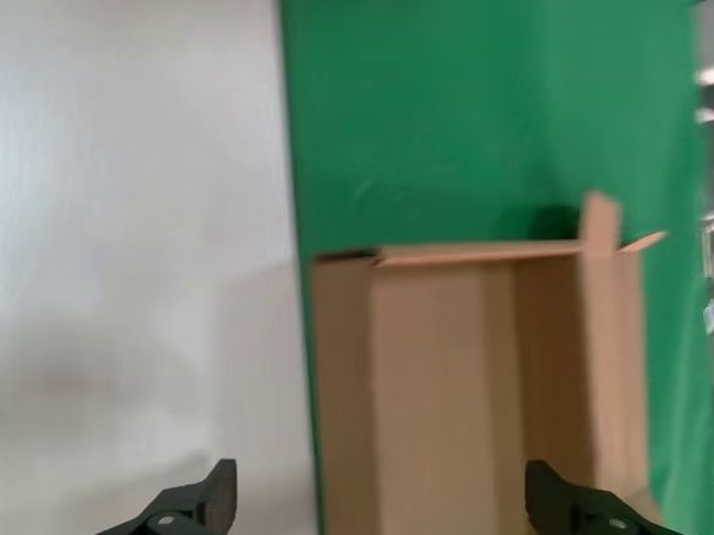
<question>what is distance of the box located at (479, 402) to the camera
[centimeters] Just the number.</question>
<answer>32.8</answer>
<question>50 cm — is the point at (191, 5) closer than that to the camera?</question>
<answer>yes</answer>
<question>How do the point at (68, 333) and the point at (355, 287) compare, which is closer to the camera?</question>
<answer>point at (68, 333)</answer>
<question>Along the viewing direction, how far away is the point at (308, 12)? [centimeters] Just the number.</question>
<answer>25.5</answer>
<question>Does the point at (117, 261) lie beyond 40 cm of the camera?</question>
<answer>no</answer>
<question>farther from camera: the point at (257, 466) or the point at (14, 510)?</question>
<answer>point at (257, 466)</answer>
